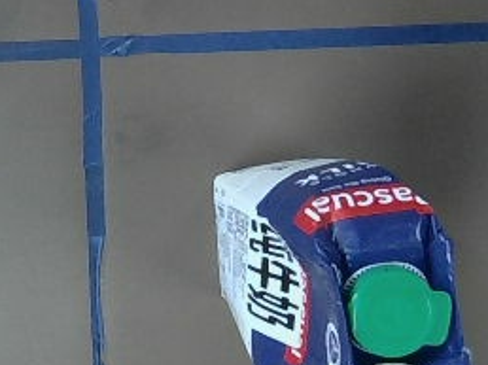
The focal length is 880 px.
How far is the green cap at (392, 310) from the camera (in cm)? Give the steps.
Actual span ≈ 3.5 cm
Edge pixels: (348, 310), (451, 310)
Span in the image = 451 − 348 = 103 px
Distance from the camera = focal length × actual span / span in the image = 880 × 3.5 / 103 = 29.9 cm
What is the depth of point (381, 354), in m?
0.304
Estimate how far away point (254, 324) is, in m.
0.387
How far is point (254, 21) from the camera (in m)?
0.460
